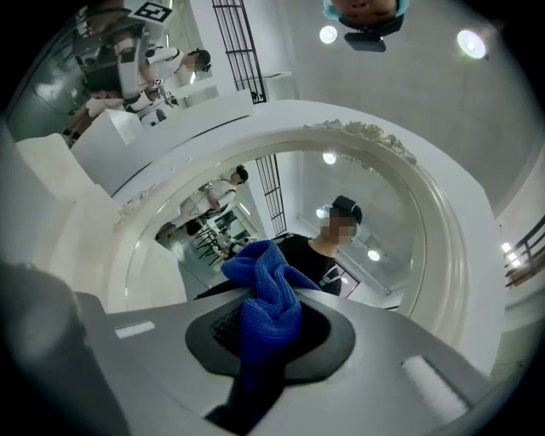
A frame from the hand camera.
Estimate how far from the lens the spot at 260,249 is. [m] 0.12 m
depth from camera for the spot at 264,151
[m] 0.36 m
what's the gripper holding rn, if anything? It's holding a bunched-up blue cloth.
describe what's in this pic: A fisheye wrist view of a gripper with a blue cloth in front of an oval white-framed mirror, which reflects a person in a dark cap with a blurred face, in a bright white room with other people in the background.
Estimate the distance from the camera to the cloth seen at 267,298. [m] 0.08 m
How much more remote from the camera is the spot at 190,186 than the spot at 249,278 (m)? 0.20 m
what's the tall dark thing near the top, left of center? It looks like a set of dark vertical bars, like a window grille or a rack.
